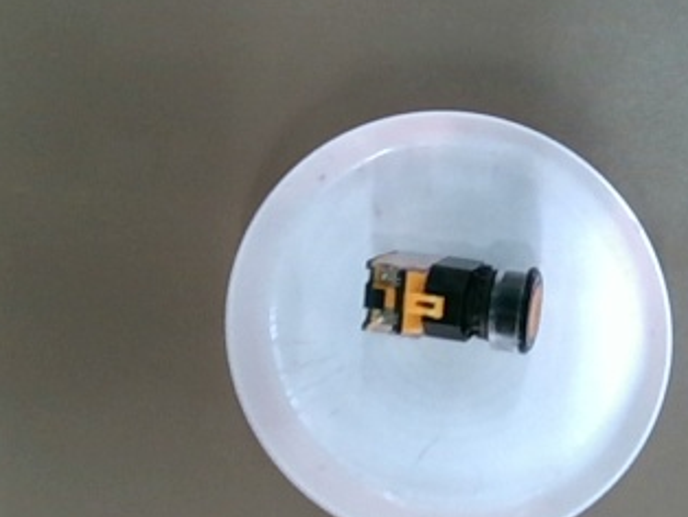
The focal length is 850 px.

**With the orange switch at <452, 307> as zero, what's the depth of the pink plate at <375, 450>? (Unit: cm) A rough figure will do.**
5 cm

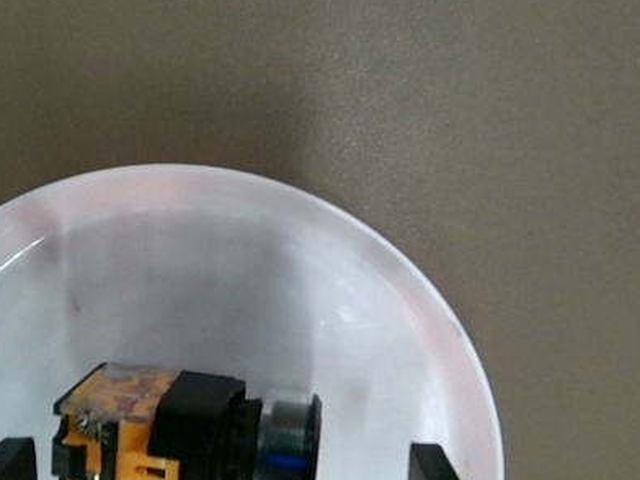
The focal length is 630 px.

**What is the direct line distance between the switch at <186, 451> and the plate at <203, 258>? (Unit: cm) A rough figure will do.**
5 cm

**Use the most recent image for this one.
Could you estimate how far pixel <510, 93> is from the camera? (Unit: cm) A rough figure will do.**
19 cm

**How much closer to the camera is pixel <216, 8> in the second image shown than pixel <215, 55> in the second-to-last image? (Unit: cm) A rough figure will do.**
20 cm

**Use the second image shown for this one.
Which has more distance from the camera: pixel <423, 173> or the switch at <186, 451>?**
pixel <423, 173>

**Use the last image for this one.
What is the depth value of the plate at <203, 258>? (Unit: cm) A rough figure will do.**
18 cm

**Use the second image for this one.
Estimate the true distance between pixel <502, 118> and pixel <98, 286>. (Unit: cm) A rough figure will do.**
13 cm

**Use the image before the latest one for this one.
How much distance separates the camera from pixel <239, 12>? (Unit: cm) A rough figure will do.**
37 cm

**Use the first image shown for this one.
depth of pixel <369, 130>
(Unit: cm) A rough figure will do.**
35 cm

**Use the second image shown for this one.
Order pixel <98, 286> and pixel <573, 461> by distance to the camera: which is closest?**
pixel <98, 286>

